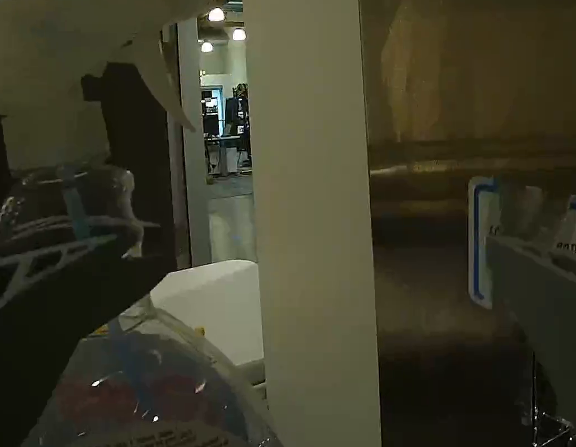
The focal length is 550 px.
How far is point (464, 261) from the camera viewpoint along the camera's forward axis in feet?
0.843

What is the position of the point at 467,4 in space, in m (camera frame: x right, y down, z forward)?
(0.080, -0.094, 0.222)

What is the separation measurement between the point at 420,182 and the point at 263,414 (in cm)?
13.2

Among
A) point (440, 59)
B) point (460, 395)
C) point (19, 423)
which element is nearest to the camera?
point (19, 423)

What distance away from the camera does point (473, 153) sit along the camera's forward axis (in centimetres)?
23.9

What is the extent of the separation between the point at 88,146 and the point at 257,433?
0.386 ft

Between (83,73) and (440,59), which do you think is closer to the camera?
(83,73)

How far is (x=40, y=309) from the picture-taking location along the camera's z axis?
0.087m

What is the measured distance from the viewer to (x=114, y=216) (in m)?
0.184

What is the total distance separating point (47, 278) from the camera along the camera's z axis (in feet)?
0.294

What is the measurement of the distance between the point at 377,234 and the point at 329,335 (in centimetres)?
20.0

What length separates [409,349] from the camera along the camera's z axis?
30.8cm

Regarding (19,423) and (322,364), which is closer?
(19,423)

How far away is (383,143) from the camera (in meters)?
0.296

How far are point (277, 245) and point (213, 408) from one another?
380mm

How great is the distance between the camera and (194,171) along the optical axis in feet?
6.485

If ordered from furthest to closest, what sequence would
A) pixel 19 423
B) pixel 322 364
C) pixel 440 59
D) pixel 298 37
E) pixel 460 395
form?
pixel 322 364
pixel 298 37
pixel 460 395
pixel 440 59
pixel 19 423

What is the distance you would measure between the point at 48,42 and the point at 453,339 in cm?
22.4

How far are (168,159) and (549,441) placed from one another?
179.1 centimetres

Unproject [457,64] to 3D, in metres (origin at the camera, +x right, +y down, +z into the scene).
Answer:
(0.078, -0.070, 0.236)

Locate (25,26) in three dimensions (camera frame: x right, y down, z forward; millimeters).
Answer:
(-85, -60, 161)

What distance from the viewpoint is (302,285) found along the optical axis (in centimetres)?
53.3
